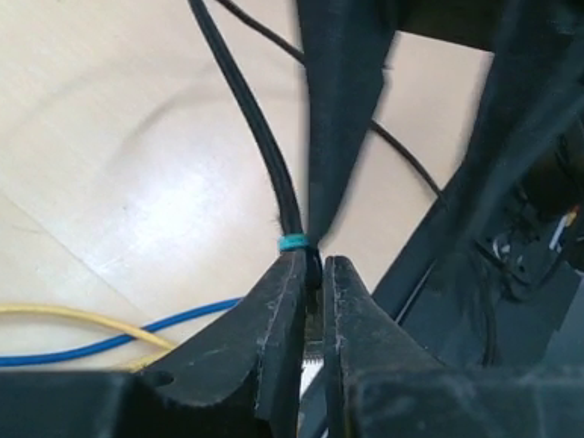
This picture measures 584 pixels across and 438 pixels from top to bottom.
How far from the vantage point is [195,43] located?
0.489 meters

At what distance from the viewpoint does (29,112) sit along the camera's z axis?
42.3cm

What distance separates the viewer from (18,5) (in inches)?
17.66

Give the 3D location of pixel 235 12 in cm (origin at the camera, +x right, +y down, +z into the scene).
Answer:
(-4.9, -17.8, 51.2)

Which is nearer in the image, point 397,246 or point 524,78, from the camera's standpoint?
point 524,78

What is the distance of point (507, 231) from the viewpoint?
0.519 metres

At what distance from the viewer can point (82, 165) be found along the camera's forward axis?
422 millimetres

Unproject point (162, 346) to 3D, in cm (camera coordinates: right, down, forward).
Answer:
(-8.2, 8.1, 39.1)

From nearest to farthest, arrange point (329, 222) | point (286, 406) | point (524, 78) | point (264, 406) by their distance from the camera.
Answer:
point (264, 406)
point (286, 406)
point (524, 78)
point (329, 222)

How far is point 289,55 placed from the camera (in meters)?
0.517

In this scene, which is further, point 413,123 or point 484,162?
point 413,123

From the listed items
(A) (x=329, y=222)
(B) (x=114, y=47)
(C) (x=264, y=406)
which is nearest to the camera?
(C) (x=264, y=406)

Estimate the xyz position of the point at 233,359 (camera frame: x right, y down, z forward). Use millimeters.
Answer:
(-8, 19, 82)

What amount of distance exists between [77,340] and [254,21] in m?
0.298

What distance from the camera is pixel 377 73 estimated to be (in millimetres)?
167

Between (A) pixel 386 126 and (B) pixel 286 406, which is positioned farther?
(A) pixel 386 126

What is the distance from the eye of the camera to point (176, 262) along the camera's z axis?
1.375 ft

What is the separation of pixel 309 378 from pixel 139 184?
32.2 cm

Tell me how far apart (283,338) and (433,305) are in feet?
1.316

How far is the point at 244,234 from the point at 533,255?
0.264m

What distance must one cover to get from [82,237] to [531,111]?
33.9cm

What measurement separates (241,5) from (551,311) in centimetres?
38.5

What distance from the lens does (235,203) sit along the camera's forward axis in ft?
1.475
